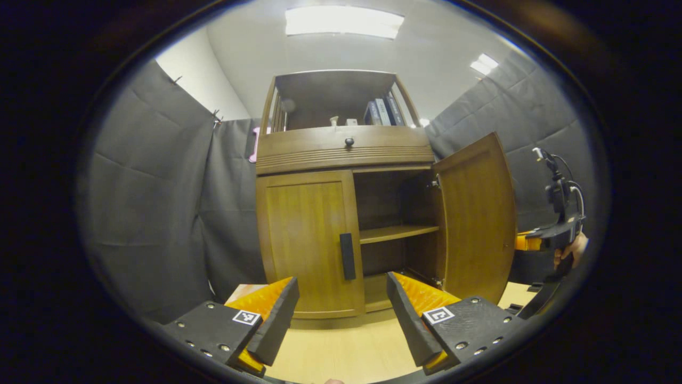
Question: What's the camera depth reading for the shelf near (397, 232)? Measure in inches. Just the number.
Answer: 21.3

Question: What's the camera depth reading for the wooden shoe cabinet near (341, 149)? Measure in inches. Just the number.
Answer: 20.6

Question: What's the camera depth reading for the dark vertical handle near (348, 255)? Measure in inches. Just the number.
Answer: 17.1

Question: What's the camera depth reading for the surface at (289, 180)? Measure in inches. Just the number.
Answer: 19.0

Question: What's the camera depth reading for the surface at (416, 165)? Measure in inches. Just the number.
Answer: 21.3

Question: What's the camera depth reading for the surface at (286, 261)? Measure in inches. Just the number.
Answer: 16.9

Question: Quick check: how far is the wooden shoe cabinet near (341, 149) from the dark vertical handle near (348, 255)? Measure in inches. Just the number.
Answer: 14.2

